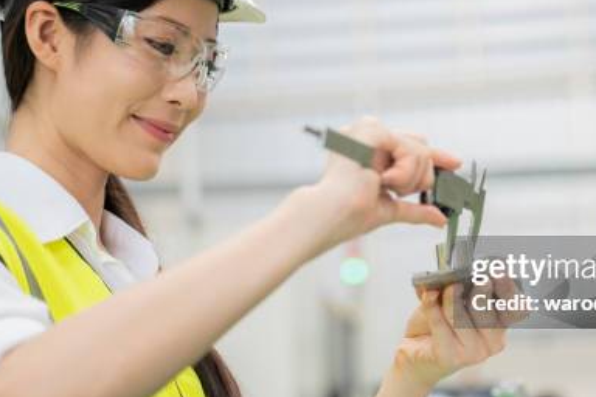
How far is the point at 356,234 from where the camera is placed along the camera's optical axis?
0.96 metres

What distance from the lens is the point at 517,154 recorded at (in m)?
8.28

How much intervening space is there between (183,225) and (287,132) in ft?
7.17

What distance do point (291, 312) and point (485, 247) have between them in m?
5.33

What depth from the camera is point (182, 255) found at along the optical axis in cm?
652

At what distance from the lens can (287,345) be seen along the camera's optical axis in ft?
20.7

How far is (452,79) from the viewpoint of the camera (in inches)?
330

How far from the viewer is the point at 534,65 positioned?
8321 mm

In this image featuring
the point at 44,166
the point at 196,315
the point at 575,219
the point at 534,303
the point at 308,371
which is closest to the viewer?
the point at 196,315

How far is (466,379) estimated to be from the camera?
7873 mm

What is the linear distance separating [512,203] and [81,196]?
732 centimetres

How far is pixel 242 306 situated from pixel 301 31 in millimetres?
8231

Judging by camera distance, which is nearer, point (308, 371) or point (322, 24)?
point (308, 371)

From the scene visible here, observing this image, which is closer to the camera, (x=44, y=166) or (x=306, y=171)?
(x=44, y=166)

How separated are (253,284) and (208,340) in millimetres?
53

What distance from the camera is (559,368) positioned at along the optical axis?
25.8 feet

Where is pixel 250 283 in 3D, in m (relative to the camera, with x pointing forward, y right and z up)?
(0.88, -0.03, -0.06)

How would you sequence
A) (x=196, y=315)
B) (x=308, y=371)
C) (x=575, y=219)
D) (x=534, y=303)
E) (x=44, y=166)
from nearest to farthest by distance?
1. (x=196, y=315)
2. (x=534, y=303)
3. (x=44, y=166)
4. (x=308, y=371)
5. (x=575, y=219)

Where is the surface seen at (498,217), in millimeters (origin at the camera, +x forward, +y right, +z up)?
(8216, 1409, -137)

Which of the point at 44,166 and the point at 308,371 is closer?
the point at 44,166

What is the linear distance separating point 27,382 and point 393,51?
798cm

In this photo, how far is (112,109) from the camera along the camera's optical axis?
46.4 inches

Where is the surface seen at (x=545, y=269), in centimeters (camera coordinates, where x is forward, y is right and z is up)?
(108, 23, -7)
